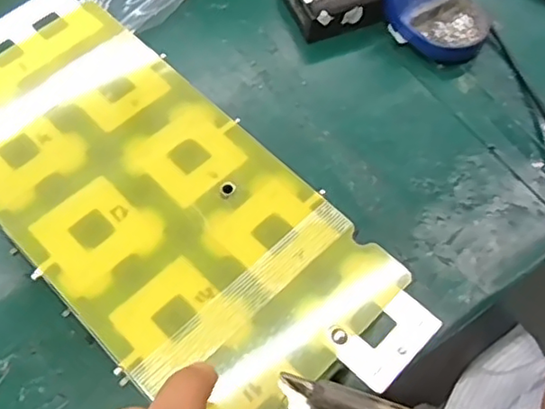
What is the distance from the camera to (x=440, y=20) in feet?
1.913

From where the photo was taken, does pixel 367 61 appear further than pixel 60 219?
Yes

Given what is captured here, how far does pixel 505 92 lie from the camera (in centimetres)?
55.2

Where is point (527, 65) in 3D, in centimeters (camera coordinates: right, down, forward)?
(23.5, -12.8, 56.9)

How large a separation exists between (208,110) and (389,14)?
10.93 inches

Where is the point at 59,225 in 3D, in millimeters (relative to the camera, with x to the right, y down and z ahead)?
(-115, 11, 322)

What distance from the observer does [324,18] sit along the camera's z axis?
1.812 ft

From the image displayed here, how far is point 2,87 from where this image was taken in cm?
36.7

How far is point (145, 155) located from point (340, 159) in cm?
20.3

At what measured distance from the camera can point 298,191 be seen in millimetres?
341

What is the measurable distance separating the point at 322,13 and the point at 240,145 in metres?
0.249

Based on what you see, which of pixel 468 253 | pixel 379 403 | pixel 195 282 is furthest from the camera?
pixel 468 253

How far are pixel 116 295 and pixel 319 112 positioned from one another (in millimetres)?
285

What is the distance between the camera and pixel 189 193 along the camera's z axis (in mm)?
336

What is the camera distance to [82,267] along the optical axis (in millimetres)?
313

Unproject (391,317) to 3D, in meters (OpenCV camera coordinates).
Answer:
(0.060, 0.057, 0.308)

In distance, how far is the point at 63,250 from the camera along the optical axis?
0.316 meters

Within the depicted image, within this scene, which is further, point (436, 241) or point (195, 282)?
point (436, 241)

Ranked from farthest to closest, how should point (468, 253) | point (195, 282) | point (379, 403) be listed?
point (468, 253)
point (195, 282)
point (379, 403)

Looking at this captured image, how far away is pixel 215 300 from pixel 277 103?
0.864 feet

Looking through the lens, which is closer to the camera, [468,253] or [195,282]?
[195,282]

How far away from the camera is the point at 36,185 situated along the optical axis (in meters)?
0.332

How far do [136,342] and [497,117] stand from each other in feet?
1.271
